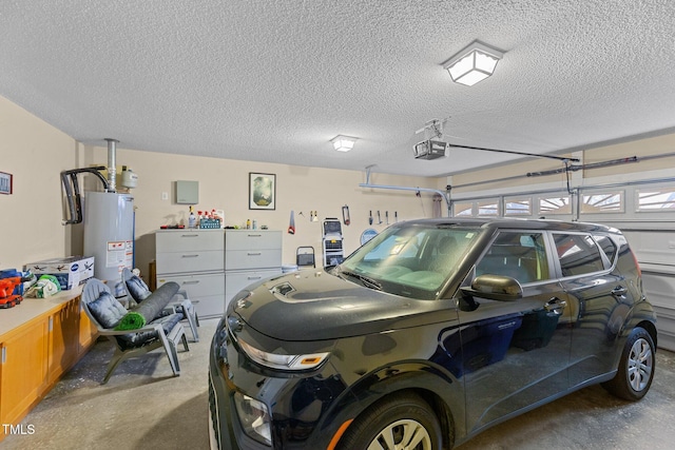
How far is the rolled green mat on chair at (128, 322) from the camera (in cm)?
253.3
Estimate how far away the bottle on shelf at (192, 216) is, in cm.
461.3
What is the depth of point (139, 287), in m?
3.373
